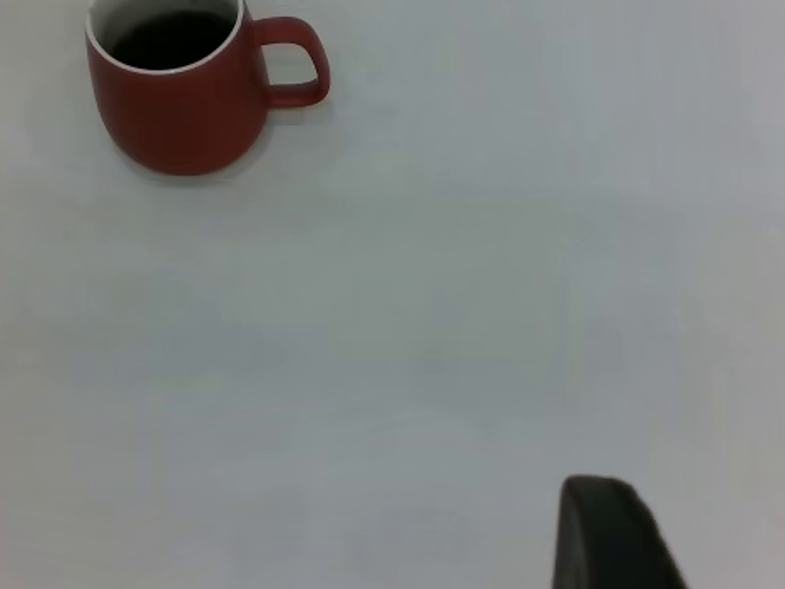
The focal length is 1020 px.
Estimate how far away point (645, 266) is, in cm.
54.0
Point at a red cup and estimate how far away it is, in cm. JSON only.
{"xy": [181, 72], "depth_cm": 48.0}
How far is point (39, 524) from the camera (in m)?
0.472
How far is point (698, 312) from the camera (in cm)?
52.8
